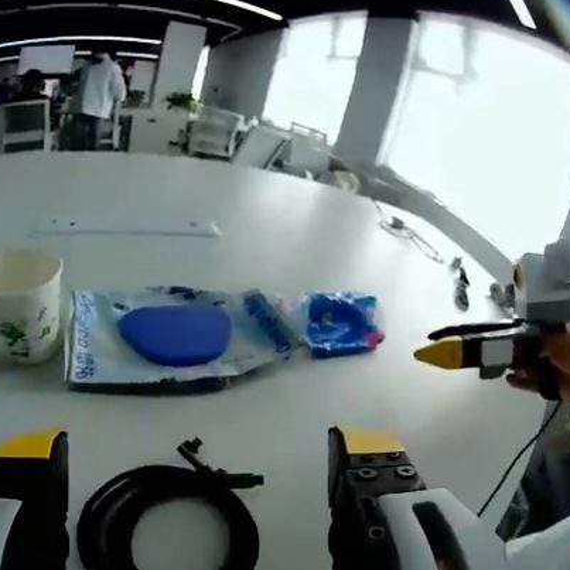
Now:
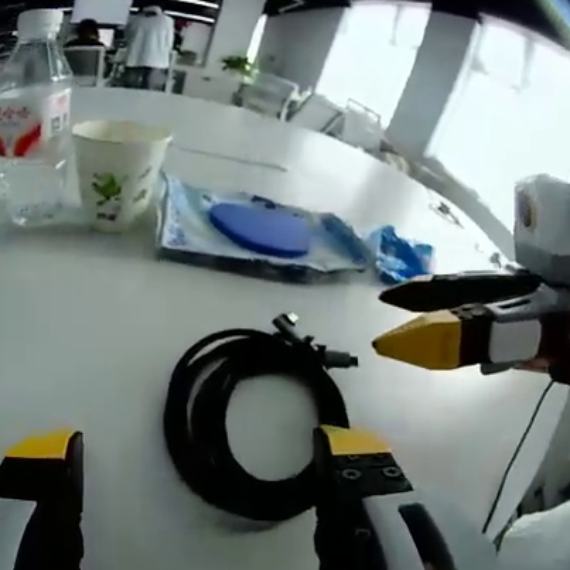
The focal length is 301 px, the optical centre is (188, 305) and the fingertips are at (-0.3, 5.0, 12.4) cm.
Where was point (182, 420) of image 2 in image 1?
[96, 549]
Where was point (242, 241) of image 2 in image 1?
[152, 356]
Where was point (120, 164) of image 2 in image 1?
[18, 309]
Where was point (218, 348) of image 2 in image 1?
[123, 485]
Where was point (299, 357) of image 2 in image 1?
[203, 481]
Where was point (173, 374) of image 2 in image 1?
[81, 516]
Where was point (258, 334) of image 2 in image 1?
[161, 467]
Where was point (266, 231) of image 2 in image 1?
[178, 338]
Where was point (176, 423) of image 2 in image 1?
[90, 553]
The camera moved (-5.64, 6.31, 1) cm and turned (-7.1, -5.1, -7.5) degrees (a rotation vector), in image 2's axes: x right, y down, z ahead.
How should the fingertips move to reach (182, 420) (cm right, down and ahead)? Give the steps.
Same point in image 1: (96, 549)
Lens distortion: too large to triangulate
Depth by eye ≈ 13.8 cm
Right of the camera ≈ -0.3 cm
Down from the camera ≈ 5.5 cm
From the fingertips = (right, down, depth) − fingertips = (-0.3, 5.5, 13.8) − (-0.3, 5.0, 12.4) = (0.0, 0.5, 1.4) cm
Between the fingers? maybe
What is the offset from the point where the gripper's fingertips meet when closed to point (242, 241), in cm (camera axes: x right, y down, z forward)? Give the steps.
Same point in image 1: (152, 356)
Lens distortion: small
Without the rotation = (152, 356) rotated by (7.1, 5.1, 7.5) degrees = (175, 315)
Shift in y = 315 − 241 = 74 px
Pixels from centre = 315 − 305 = 10 px
Depth = (focal length × move down − pixels from centre × move ahead) ÷ shift = (301 × 6.31 − 10 × 1) ÷ 74 = (1899.31 − 10) ÷ 74 = 1889.31 ÷ 74 = 25.5 cm
Right of the camera ≈ 4.7 cm
Down from the camera ≈ -5.6 cm
From the fingertips = (right, down, depth) − fingertips = (4.7, -5.6, 25.5) − (-0.3, 5.0, 12.4) = (5.0, -10.6, 13.1) cm
Between the fingers? no
